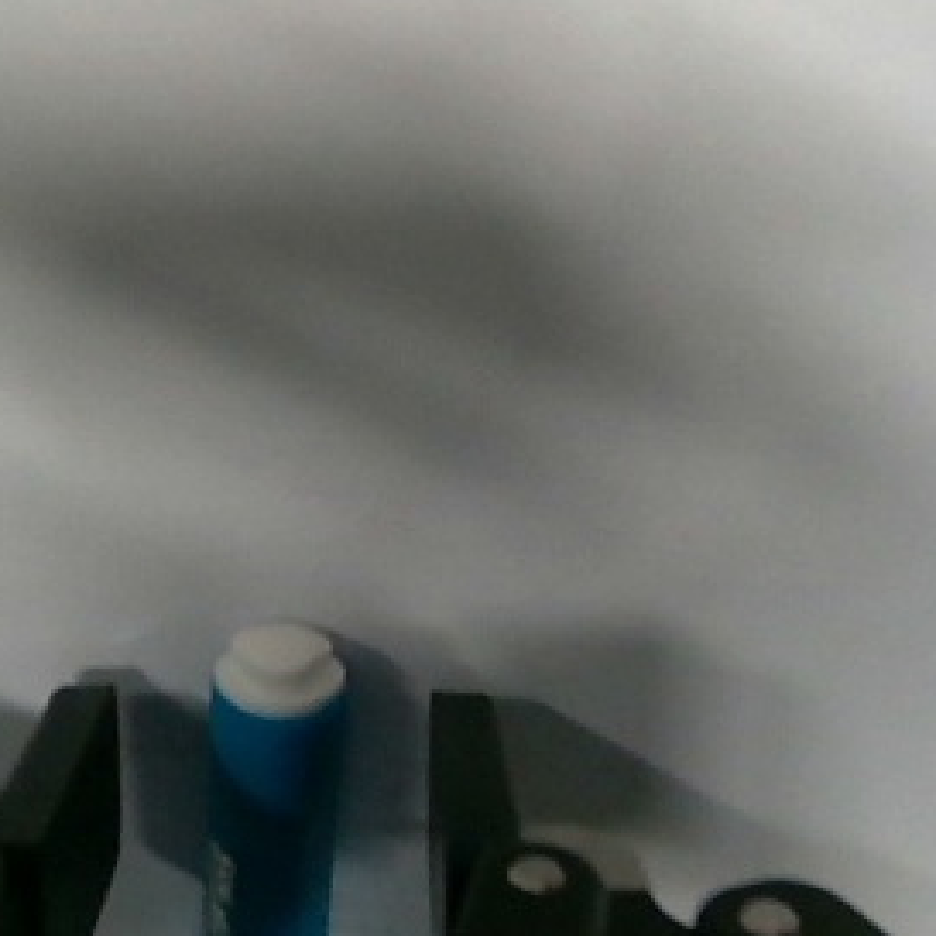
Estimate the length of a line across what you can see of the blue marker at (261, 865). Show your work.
True span: about 1.5 cm
Edge pixels: (206, 864), (329, 867)
Apparent span = sqrt((329 - 206)^2 + (867 - 864)^2) = 123 px
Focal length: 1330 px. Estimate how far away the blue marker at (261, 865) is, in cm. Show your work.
Depth = focal length * true span / apparent span = 1330 * 1.5 / 123 = 16.2 cm
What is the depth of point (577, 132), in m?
0.148
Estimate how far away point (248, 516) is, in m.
0.158
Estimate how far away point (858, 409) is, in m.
0.154
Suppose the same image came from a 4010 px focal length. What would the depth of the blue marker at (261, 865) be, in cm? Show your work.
Depth = focal length * true span / apparent span = 4010 * 1.5 / 123 = 48.9 cm
